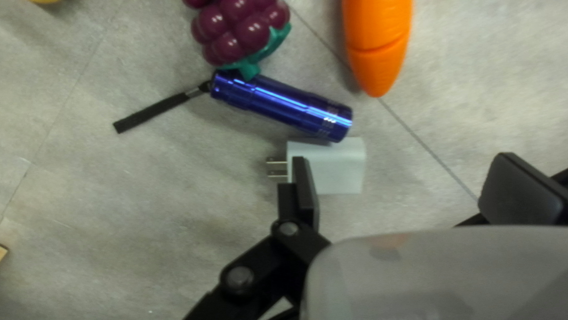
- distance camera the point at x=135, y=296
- 14.3 inches
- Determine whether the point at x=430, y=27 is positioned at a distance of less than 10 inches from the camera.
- yep
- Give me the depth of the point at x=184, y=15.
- 7.1 inches
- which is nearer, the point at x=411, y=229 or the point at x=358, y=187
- the point at x=358, y=187
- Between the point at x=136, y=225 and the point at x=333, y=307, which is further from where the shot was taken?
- the point at x=136, y=225
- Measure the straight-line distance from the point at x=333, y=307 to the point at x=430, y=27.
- 6.8 inches
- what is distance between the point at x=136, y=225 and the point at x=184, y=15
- 7.7 inches
